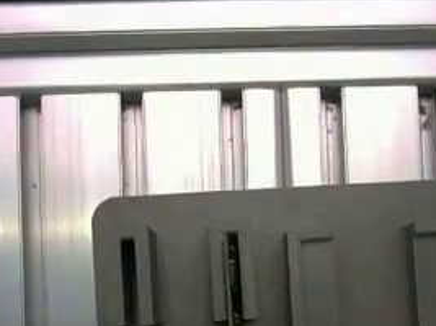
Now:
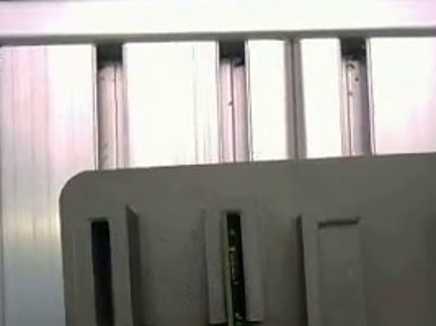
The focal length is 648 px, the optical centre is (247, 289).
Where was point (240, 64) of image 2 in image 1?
[238, 107]
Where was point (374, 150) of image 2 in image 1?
[348, 179]
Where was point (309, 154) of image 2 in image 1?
[294, 182]
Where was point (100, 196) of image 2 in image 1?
[126, 218]
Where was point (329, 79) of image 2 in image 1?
[310, 120]
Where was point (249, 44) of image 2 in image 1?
[245, 92]
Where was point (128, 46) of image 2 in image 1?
[146, 94]
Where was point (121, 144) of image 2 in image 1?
[141, 173]
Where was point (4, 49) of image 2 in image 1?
[45, 97]
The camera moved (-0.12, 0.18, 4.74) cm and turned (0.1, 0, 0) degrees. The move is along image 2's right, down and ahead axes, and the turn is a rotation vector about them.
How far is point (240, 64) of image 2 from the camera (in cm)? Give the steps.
Same point in image 1: (238, 107)
Lens distortion: small
Without the rotation = (238, 107) rotated by (-0.1, 0, 0) degrees = (238, 108)
Parallax in y = 108 - 64 = 44 px
Pixels from centre = 108 - 289 = -181 px
Depth = (focal length * move down - pixels from centre * move ahead) / parallax = (648 * 0.18 - (-181) * 4.74) / 44 = (116.64 - (-857.94)) / 44 = 974.58 / 44 = 22.1 cm
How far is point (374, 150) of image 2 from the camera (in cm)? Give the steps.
Same point in image 1: (348, 179)
Lens distortion: small
Without the rotation = (348, 179) rotated by (-0.1, 0, 0) degrees = (348, 180)
Parallax in y = 180 - 150 = 30 px
Pixels from centre = 180 - 289 = -109 px
Depth = (focal length * move down - pixels from centre * move ahead) / parallax = (648 * 0.18 - (-109) * 4.74) / 30 = (116.64 - (-516.66)) / 30 = 633.3 / 30 = 21.1 cm
